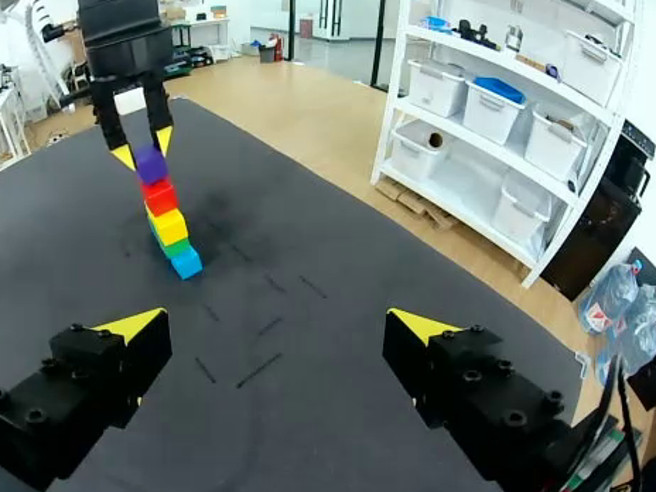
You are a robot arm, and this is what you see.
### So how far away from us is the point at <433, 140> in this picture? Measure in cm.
Roughly 136.2 cm.

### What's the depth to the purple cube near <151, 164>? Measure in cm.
Roughly 26.0 cm.

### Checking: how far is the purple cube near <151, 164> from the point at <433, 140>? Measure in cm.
Roughly 138.2 cm.

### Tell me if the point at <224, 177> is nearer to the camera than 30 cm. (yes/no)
No.

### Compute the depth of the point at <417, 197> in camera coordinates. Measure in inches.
Roughly 65.4 in.

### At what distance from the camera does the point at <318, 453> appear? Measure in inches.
Roughly 9.2 in.

